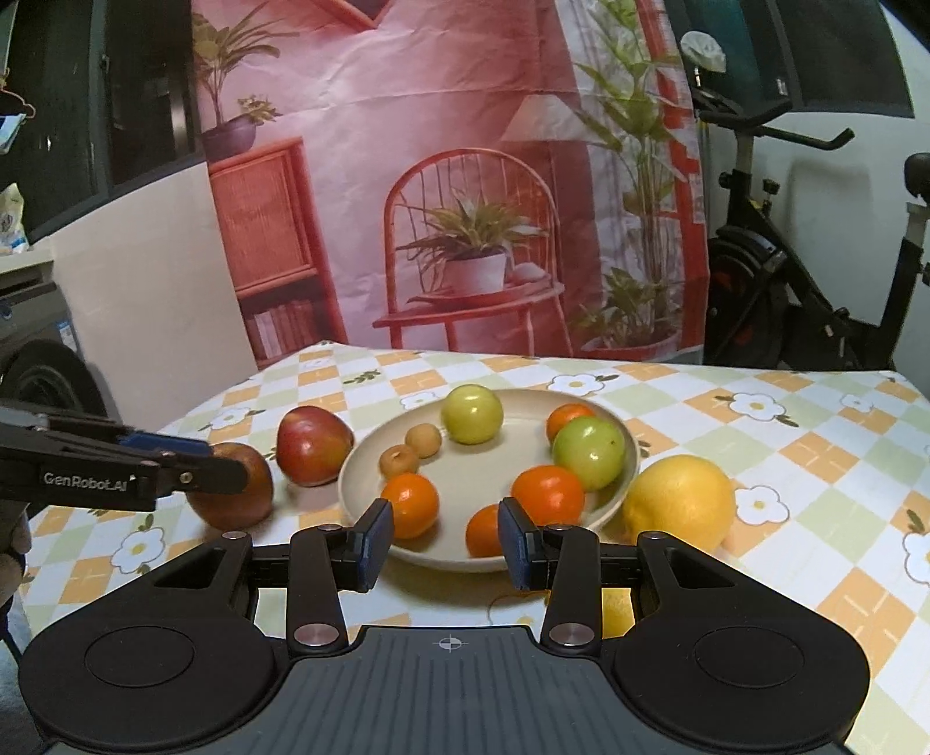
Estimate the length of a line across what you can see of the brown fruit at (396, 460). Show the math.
Actual span ≈ 2.7 cm
Endpoints: (378, 465), (416, 456)
Span in the image = √((416 − 378)² + (465 − 456)²) = 39 px
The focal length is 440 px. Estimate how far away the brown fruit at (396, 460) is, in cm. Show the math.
Depth = focal length × actual span ÷ span in the image = 440 × 2.7 ÷ 39 = 30.5 cm
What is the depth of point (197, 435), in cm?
44.9
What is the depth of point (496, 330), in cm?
101.4
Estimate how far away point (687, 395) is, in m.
0.360
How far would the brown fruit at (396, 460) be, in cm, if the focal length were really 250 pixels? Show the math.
Depth = focal length × actual span ÷ span in the image = 250 × 2.7 ÷ 39 = 17.3 cm
